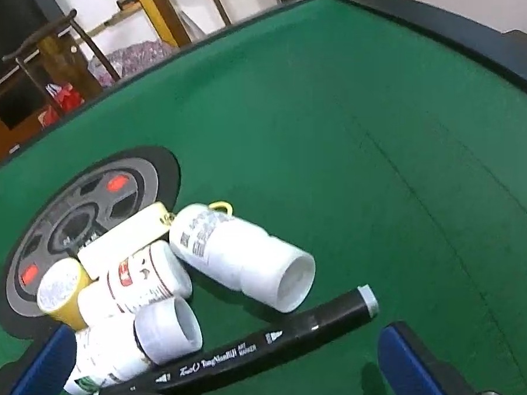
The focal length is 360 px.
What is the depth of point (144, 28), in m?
1.964
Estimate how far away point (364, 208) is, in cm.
18.9
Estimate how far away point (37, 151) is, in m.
0.596
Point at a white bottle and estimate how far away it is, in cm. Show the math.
Pixel: (234, 251)
Edge pixels: (227, 286), (255, 225)
Apparent span = sqrt((255 - 227)**2 + (286 - 225)**2) = 67 px
Real span ~ 3.2 cm
Distance = focal length * real span / apparent span = 360 * 3.2 / 67 = 17.2 cm
